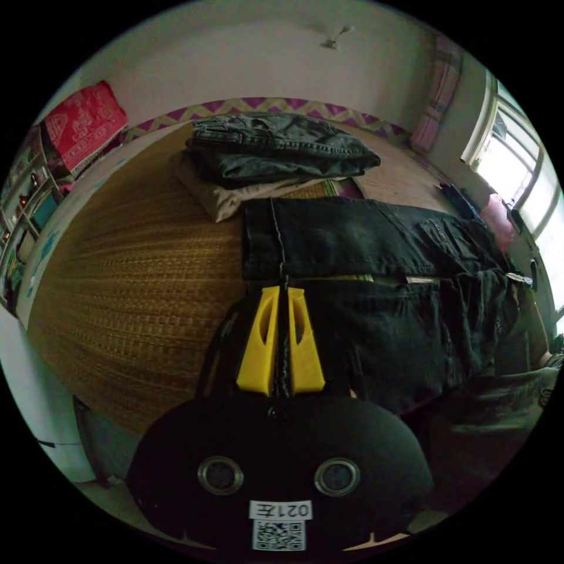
[request] Judging from the image, how far is pixel [218, 202] from pixel [223, 154]? Answer in mm. Return JSON.
[reply] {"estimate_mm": 95}
[request] dist pixel [324, 242] to pixel [370, 187]? Answer in mm. Return JSON.
[reply] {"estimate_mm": 371}
[request] Does pixel [218, 202] appear deeper in the image than pixel [410, 246]? Return JSON.
[reply] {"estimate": false}
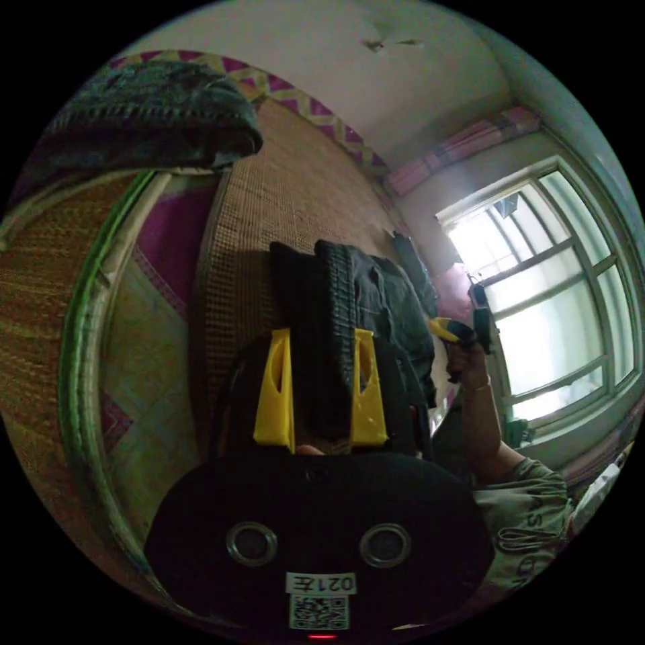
[request] Judging from the image, how far is pixel [233, 211] from pixel [180, 250]? Answer in mm. Return JSON.
[reply] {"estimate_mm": 117}
[request] dist pixel [161, 383] to pixel [236, 292]? Answer in mm. Return JSON.
[reply] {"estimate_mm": 135}
[request] Does pixel [161, 383] appear deeper in the image than pixel [236, 292]? Return JSON.
[reply] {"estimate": false}
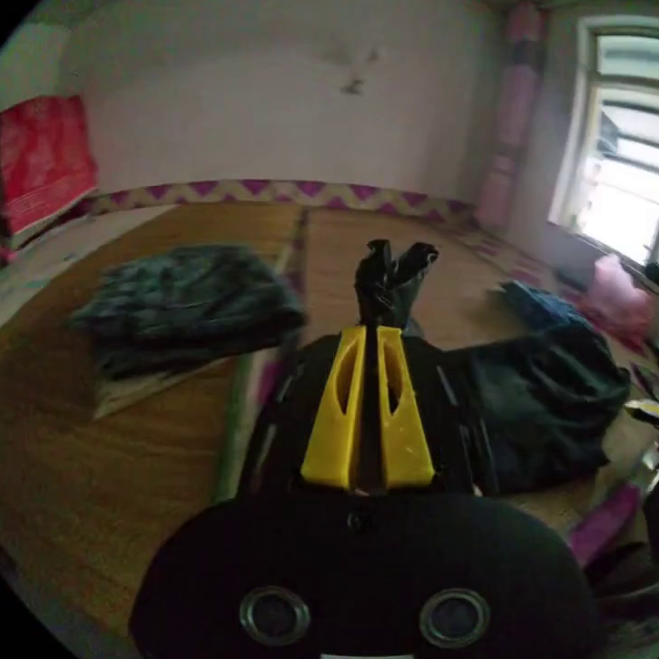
[request] Judging from the image, how far is pixel [490, 411] from pixel [577, 280]? Answer in mm. Return JSON.
[reply] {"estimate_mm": 1673}
[request] dist pixel [235, 265] to pixel [316, 249]? Answer in mm. Return JSON.
[reply] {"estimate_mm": 605}
[request] Does pixel [293, 263] appear deeper in the image than pixel [316, 249]? Return JSON.
[reply] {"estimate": false}
